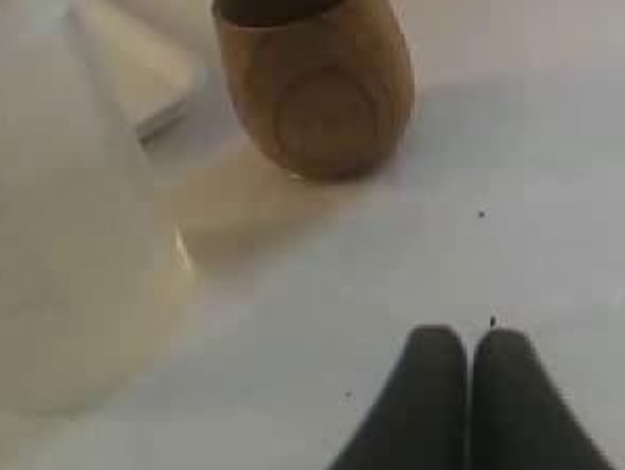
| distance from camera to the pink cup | no pink cup in this image |
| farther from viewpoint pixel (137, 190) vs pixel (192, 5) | pixel (192, 5) |
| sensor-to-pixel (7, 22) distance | 331 millimeters |
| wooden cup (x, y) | (314, 60) |
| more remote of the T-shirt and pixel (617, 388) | not in this picture |
